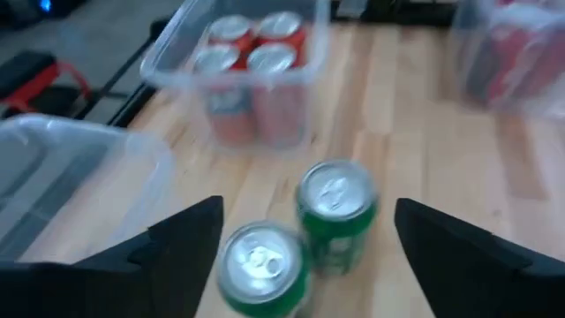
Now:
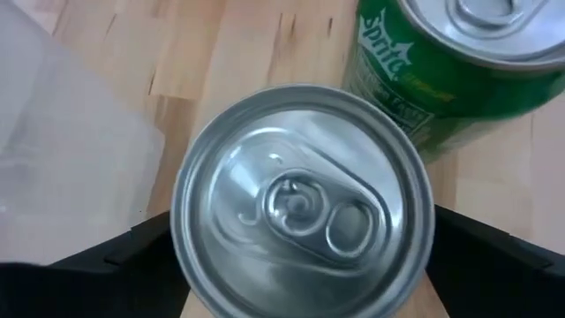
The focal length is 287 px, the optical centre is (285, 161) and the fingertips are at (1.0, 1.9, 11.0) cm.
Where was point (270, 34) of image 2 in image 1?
[273, 185]
